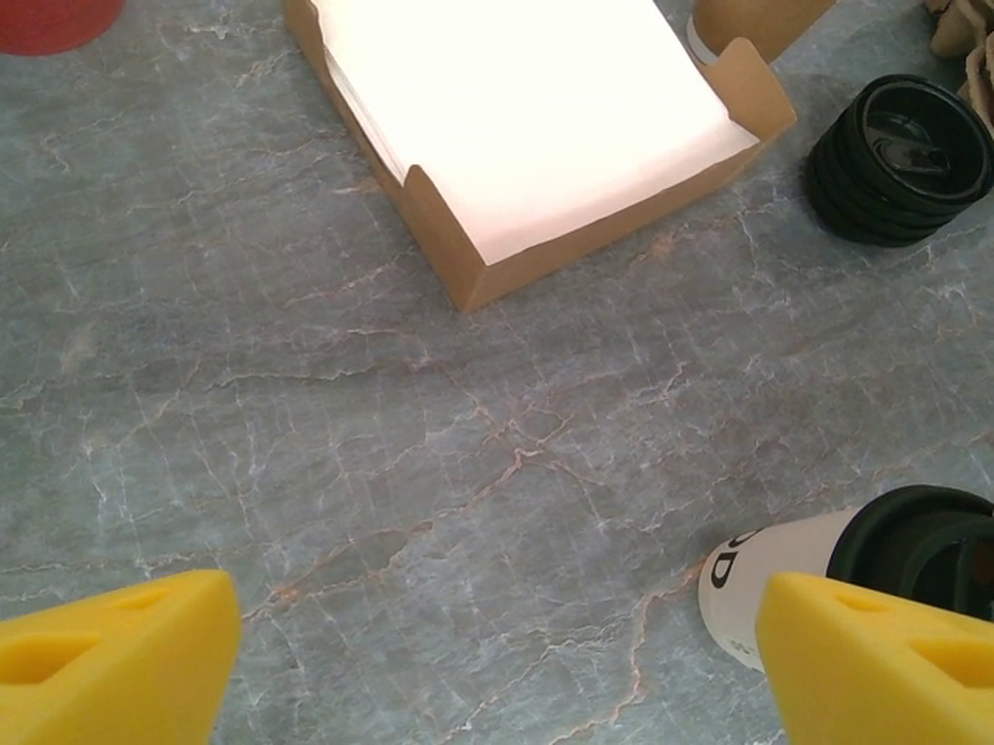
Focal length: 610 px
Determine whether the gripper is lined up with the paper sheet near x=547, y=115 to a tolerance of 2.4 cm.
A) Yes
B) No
B
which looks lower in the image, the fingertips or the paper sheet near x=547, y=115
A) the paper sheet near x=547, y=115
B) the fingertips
B
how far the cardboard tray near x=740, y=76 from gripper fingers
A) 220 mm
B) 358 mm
B
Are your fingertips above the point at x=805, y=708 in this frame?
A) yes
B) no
A
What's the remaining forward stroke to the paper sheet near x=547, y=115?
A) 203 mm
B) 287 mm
B
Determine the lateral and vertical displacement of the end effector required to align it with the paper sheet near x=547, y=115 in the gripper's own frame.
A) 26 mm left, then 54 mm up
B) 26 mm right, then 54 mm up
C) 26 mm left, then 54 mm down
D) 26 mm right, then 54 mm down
B
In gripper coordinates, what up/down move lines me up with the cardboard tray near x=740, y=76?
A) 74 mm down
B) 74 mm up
B
